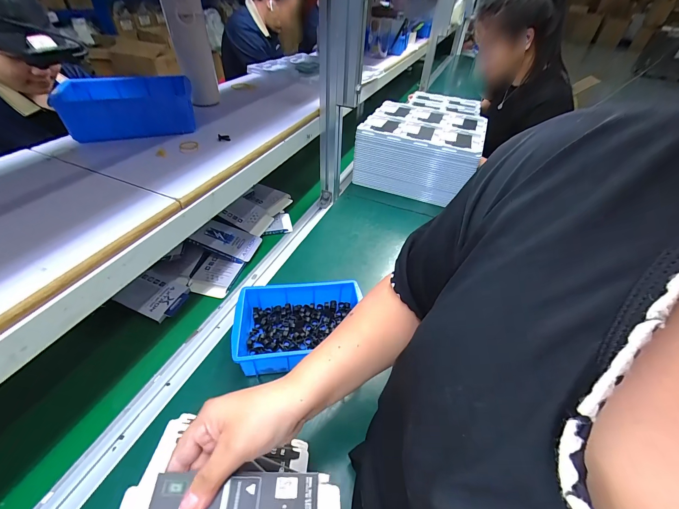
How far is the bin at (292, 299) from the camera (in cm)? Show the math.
Endpoints: (235, 307), (361, 299)
Physical size ≈ 20.4 cm
Apparent size = sqrt((361 - 235)^2 + (307 - 299)^2) = 126 px
Focal length ≈ 300 px
Distance = focal length * physical size / apparent size = 300 * 20.4 / 126 = 48.6 cm
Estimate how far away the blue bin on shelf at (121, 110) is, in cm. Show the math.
Endpoints: (48, 104), (191, 96)
Physical size ≈ 24.8 cm
Apparent size = sqrt((191 - 48)^2 + (104 - 96)^2) = 143 px
Distance = focal length * physical size / apparent size = 300 * 24.8 / 143 = 52.0 cm
